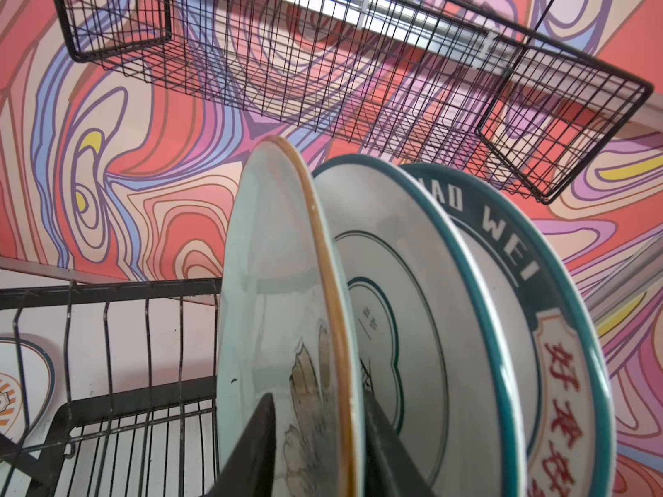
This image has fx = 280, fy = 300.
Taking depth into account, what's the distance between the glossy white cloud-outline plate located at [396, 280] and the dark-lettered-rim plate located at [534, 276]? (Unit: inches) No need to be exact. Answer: Approximately 2 in.
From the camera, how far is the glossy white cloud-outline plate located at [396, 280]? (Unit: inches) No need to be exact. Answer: Approximately 5 in.
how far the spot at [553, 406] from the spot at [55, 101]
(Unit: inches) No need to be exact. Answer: Approximately 22 in.
